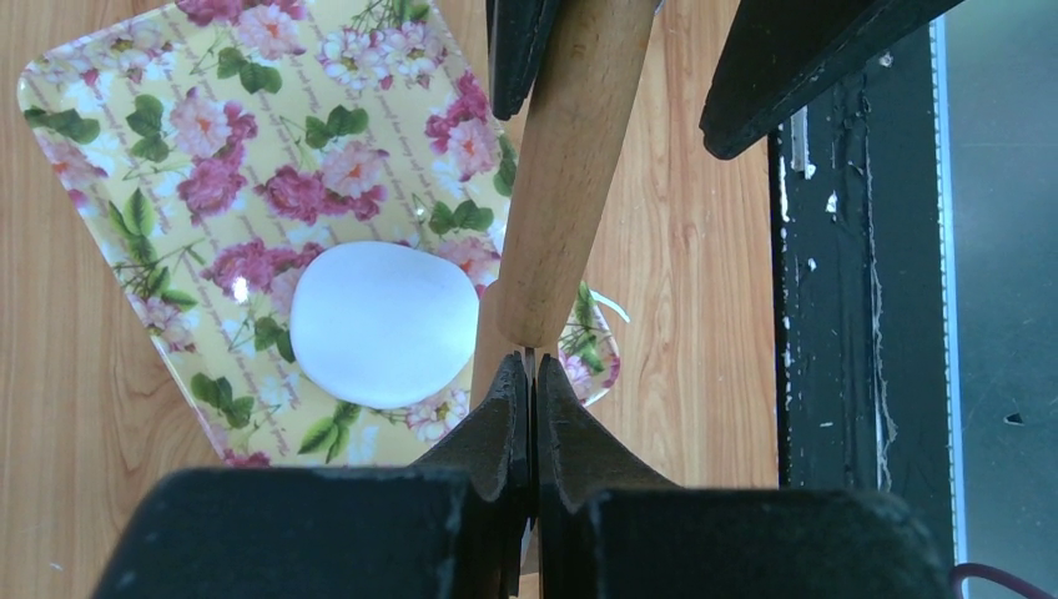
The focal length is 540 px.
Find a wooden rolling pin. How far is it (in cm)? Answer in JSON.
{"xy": [585, 87], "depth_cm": 11.0}
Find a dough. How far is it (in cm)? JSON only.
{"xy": [383, 308], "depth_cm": 29.6}
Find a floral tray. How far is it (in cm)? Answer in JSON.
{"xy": [266, 130], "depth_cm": 29.7}
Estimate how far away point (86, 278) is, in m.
0.28
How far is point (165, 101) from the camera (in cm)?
28.9
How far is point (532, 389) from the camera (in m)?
0.12
